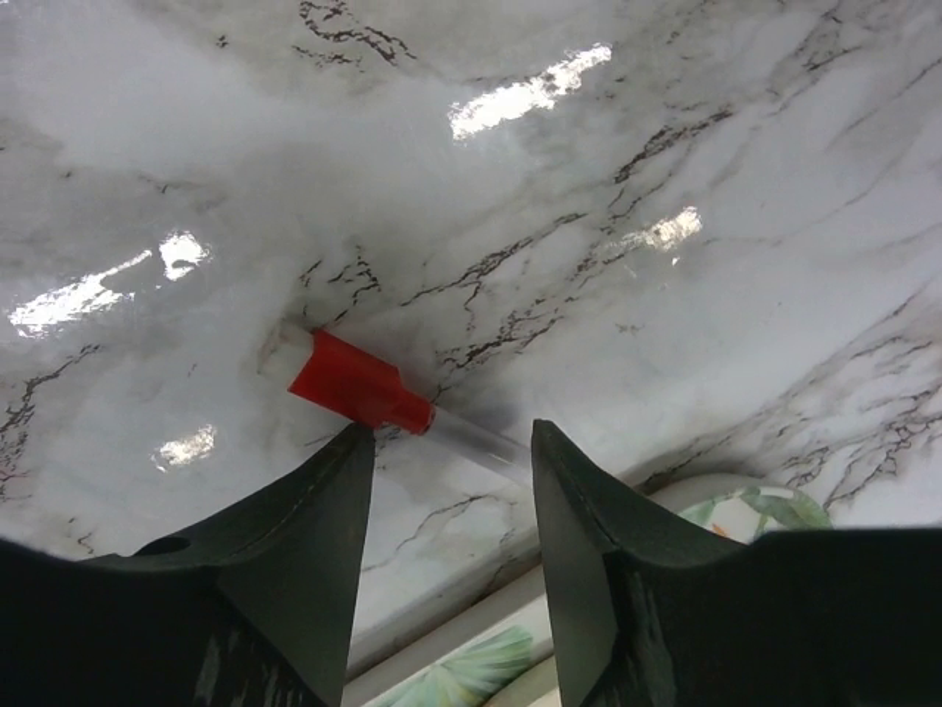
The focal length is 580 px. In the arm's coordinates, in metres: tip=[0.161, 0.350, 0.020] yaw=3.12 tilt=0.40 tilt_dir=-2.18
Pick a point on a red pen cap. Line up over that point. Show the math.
Red pen cap: at (361, 386)
Where the gripper would land: (446, 417)
Error right in the image ~ -0.021 m
Error up in the image ~ 0.019 m
Image right, in the arm's axes = (cos(yaw), sin(yaw)) = (cos(3.12), sin(3.12)) = (-1.000, 0.022)
Image up, in the arm's axes = (-sin(yaw), cos(yaw)) = (-0.022, -1.000)
Move = error right * image right + error up * image up = -0.021 * (-1.000, 0.022) + 0.019 * (-0.022, -1.000) = (0.021, -0.019) m
Target = tip + move = (0.161, 0.350) + (0.021, -0.019) = (0.182, 0.331) m
Distance to move = sqrt(0.021**2 + (-0.019)**2) = 0.028 m
Lined up to begin with (within 0.02 m)? 0.028 >= 0.02, so no
